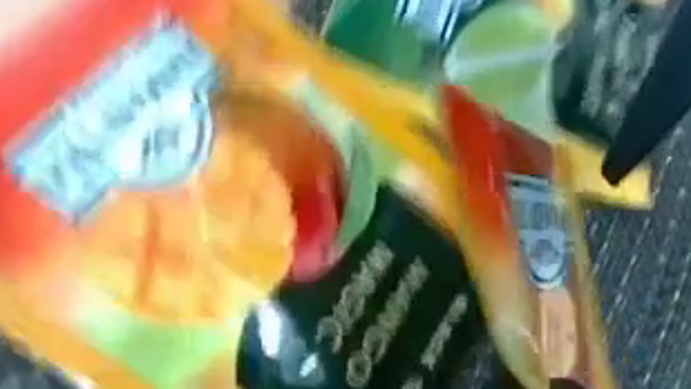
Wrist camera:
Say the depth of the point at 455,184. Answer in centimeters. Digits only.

12.6

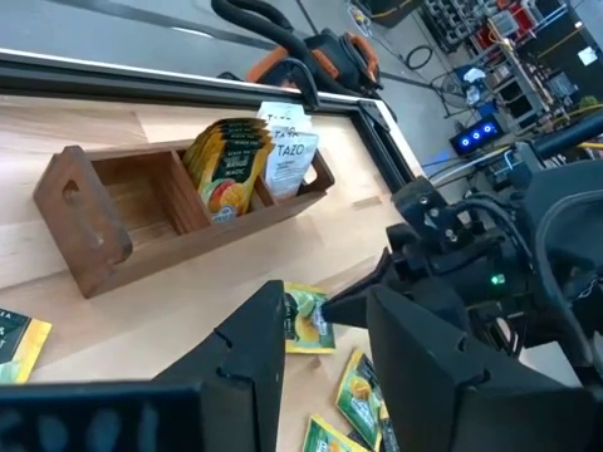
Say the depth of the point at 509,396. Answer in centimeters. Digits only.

5.0

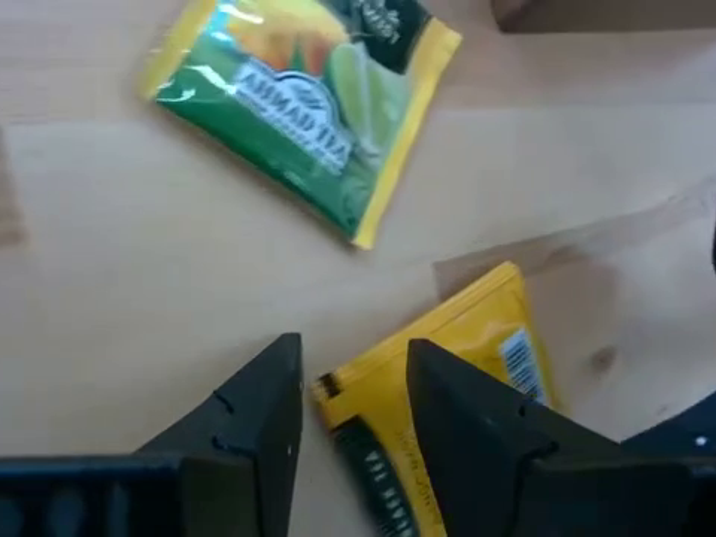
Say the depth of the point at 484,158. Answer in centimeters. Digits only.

15.1

